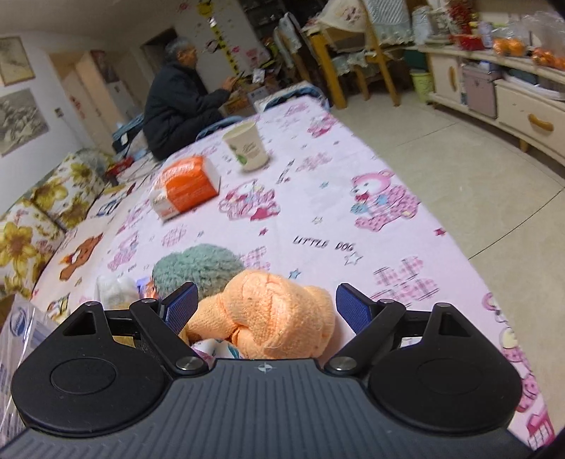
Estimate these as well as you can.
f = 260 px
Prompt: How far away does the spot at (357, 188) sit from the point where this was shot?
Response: 26 cm.

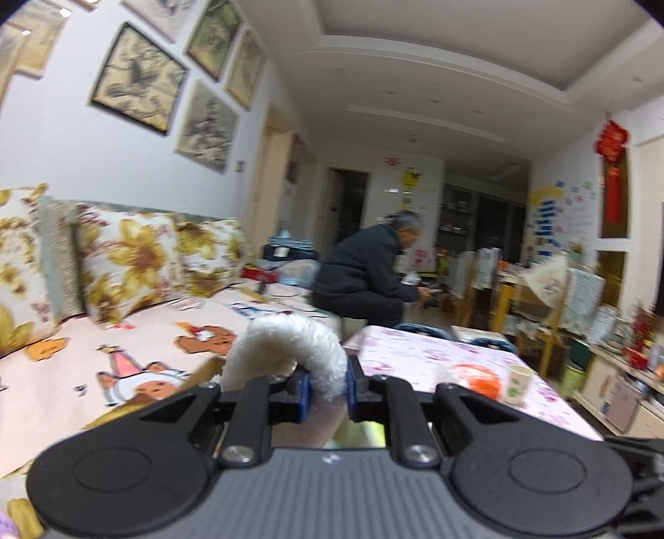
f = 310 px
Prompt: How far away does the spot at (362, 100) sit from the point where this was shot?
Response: 233 cm.

